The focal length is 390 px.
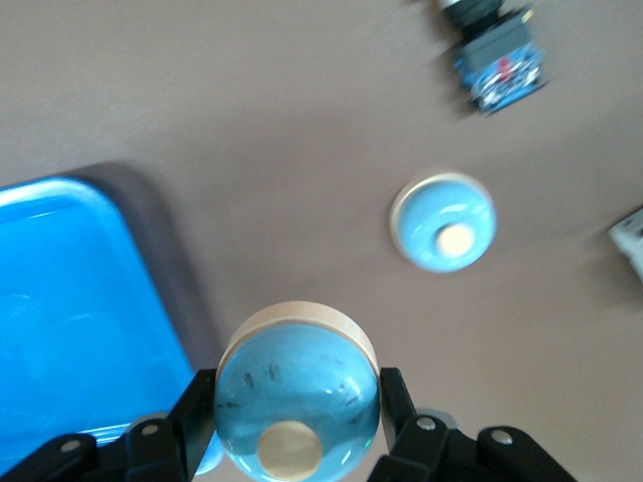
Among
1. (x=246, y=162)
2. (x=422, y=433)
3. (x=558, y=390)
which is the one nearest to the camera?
(x=422, y=433)

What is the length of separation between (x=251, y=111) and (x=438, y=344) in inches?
8.66

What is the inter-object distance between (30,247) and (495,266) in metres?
0.339

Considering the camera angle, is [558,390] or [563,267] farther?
[558,390]

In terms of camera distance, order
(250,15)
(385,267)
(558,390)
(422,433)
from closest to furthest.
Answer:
(422,433) → (250,15) → (385,267) → (558,390)

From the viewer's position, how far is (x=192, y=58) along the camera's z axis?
0.233 m

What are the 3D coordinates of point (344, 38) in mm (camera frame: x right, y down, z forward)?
(12, -119, 225)

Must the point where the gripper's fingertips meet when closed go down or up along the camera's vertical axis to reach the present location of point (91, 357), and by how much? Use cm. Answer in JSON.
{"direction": "down", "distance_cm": 3.6}

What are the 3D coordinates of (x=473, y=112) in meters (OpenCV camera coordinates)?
(0.092, -0.080, 0.238)

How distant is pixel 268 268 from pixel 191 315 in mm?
76

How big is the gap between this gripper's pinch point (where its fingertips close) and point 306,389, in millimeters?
46

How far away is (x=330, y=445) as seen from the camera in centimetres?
12.1

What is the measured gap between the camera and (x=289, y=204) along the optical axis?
0.266m

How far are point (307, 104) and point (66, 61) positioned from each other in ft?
0.494

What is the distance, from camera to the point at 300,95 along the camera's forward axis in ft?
0.782

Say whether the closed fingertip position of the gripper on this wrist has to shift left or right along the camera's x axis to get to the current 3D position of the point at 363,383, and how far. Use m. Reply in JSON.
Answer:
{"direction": "right", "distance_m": 0.024}

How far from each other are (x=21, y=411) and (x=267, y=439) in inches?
14.04

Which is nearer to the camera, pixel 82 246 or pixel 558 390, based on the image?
pixel 82 246

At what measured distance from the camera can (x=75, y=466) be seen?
3.83 inches

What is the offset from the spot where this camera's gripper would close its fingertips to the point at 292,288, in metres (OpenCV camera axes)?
(-0.012, -0.025, 0.127)

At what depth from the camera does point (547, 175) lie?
0.822 feet

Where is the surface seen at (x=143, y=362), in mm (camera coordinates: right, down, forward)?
(-149, 99, 319)

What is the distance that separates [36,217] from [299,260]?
0.190 meters

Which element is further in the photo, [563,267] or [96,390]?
[96,390]

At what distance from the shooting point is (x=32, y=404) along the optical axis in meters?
0.344

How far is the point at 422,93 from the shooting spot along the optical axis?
0.235 metres

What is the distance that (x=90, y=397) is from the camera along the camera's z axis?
33.7 cm
